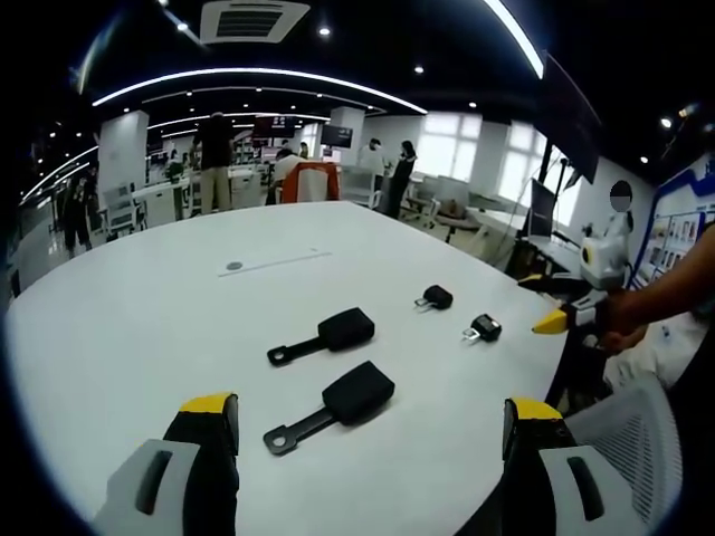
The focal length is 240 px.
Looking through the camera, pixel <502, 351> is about 37.1cm away.
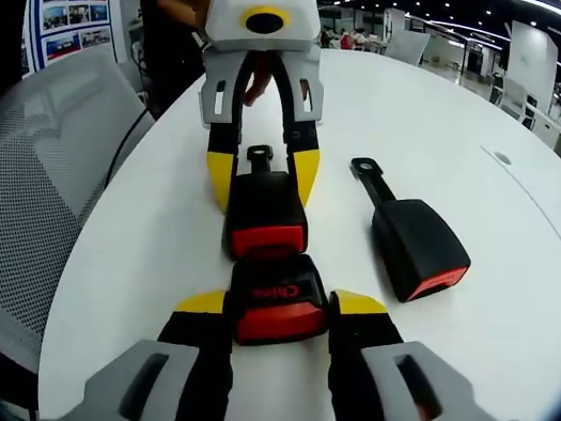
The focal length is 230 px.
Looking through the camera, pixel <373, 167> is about 21.6cm away.
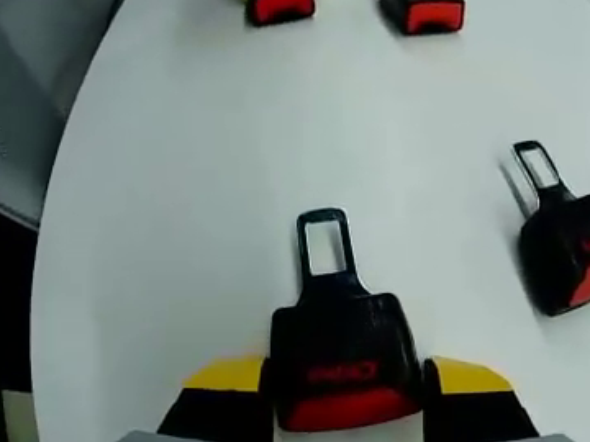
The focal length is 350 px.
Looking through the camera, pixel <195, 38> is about 25.1cm away.
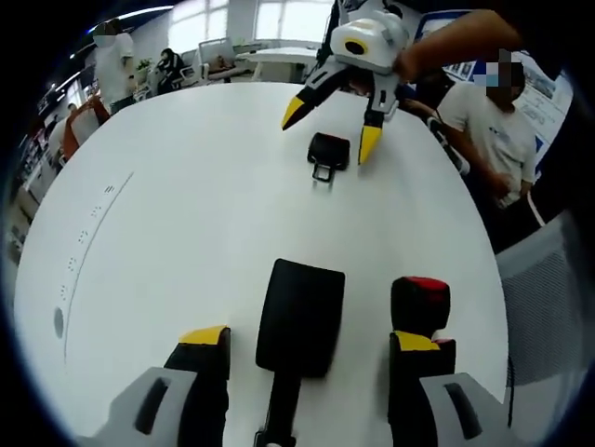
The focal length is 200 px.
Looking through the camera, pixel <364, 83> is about 20.1cm away.
